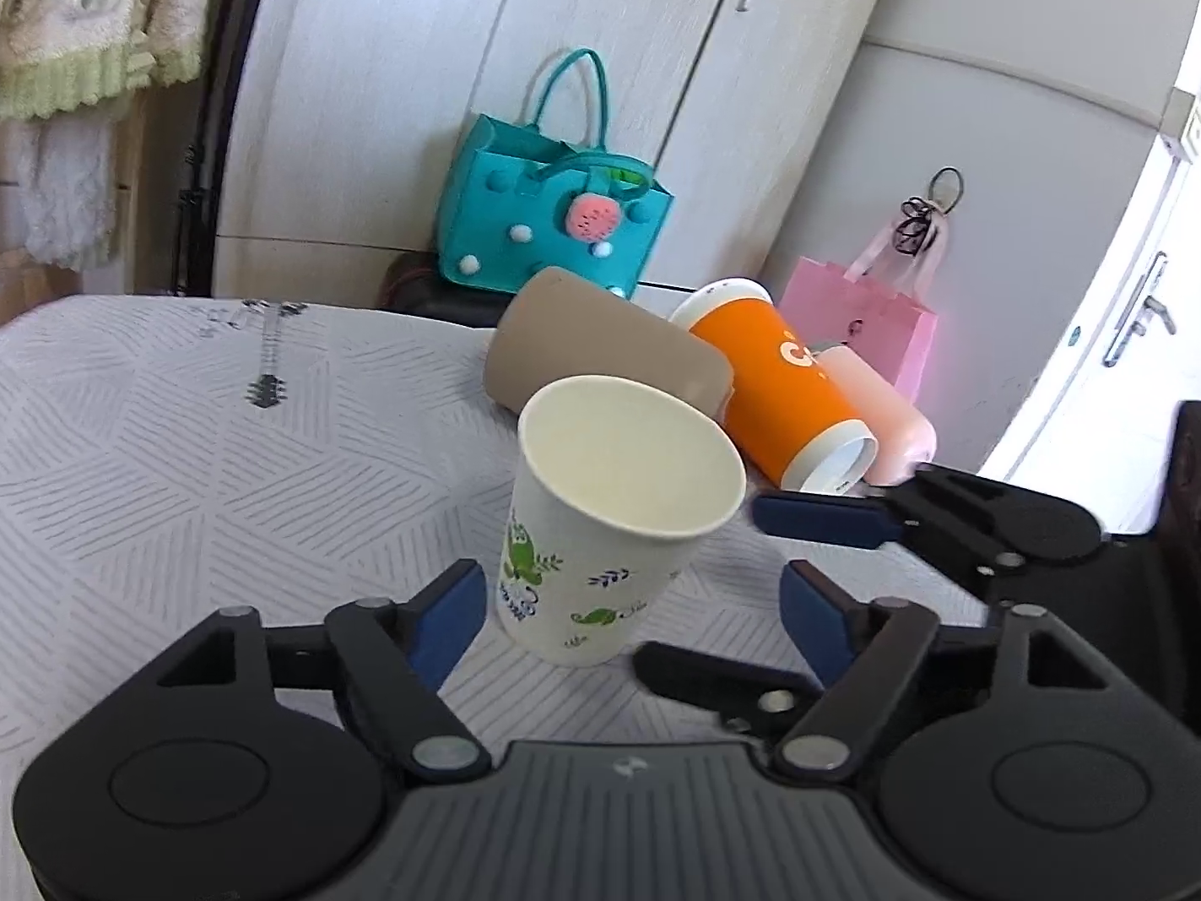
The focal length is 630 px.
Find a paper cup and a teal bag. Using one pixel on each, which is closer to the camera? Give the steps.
Paper cup: at (625, 475), depth ≈ 17.2 cm
Teal bag: at (527, 201), depth ≈ 74.9 cm
Depths: 17.2 < 74.9
Answer: paper cup
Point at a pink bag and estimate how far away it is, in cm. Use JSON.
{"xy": [869, 307], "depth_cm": 96.8}
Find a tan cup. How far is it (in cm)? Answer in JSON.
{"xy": [565, 327], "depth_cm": 27.6}
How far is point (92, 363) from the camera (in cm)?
21.0
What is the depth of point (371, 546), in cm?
21.0
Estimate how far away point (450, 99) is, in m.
0.792
